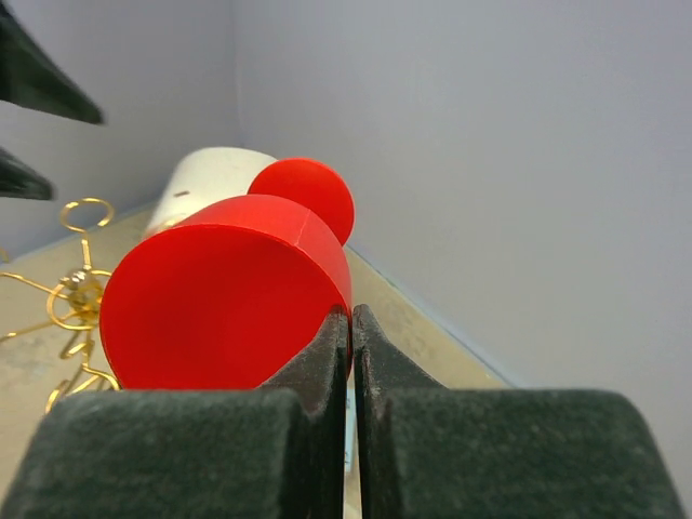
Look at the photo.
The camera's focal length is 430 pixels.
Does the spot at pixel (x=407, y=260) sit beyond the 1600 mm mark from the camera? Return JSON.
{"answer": false}

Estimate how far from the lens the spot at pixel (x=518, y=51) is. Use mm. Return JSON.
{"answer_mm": 500}

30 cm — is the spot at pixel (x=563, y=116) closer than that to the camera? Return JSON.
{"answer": false}

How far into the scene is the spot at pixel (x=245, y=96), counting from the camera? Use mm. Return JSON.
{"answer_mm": 923}

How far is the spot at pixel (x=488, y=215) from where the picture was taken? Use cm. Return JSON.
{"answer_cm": 63.1}

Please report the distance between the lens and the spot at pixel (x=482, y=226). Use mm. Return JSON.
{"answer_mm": 645}

